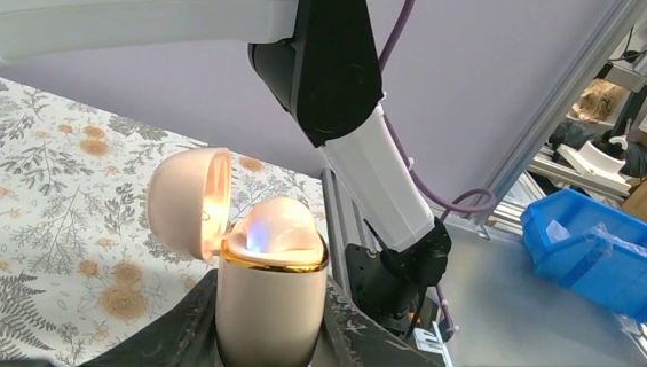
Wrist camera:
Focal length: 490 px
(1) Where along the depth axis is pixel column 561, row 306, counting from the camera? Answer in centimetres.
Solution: Around 80.6 centimetres.
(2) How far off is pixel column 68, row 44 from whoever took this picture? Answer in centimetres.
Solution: Close to 24.9 centimetres.
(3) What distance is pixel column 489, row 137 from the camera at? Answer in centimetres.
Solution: I'd estimate 86.9 centimetres.
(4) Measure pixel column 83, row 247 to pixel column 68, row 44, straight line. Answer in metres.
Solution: Around 0.310 metres, point to point.
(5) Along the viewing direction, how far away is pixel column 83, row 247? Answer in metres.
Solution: Close to 0.497 metres.
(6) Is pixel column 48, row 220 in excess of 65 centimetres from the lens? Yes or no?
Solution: No
